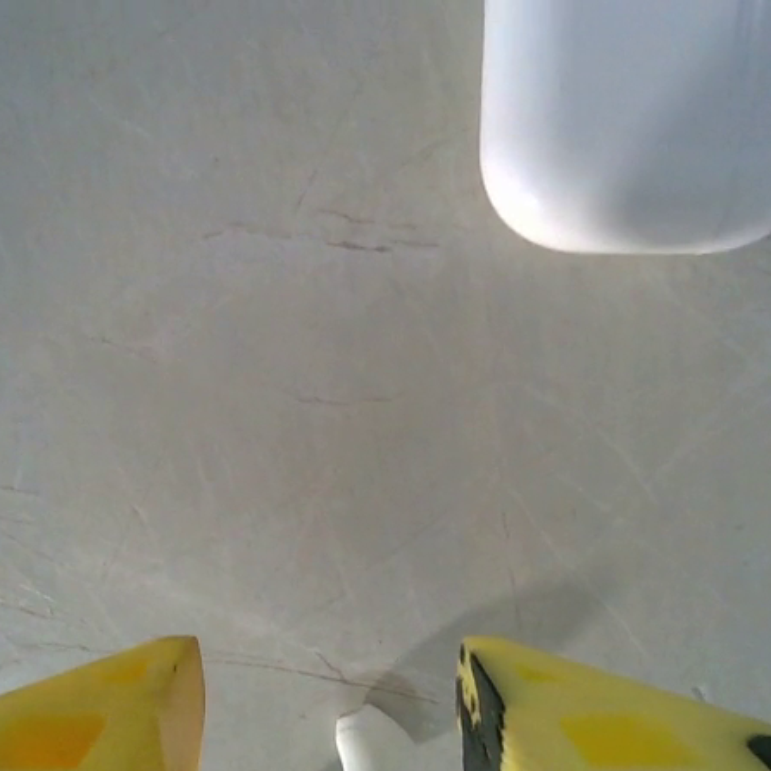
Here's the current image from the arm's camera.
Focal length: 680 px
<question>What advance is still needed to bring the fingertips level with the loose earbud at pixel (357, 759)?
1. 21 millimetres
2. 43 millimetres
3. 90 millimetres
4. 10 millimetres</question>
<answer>1</answer>
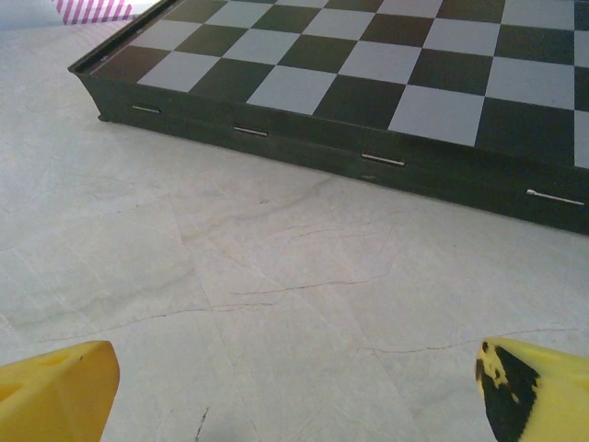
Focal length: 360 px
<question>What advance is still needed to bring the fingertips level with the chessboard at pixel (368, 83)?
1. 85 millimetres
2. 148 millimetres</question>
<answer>2</answer>
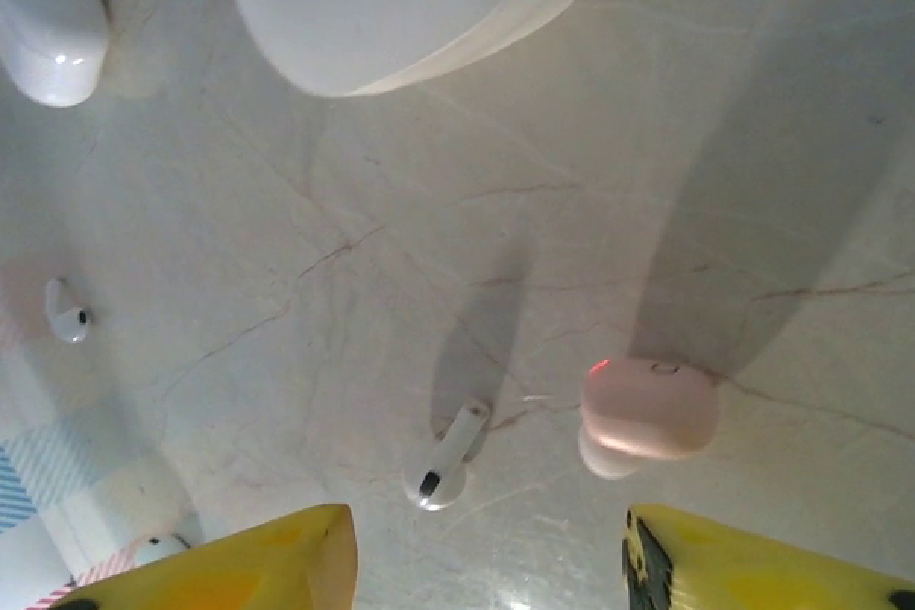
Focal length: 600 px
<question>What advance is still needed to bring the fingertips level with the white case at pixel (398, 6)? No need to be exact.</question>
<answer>15 millimetres</answer>
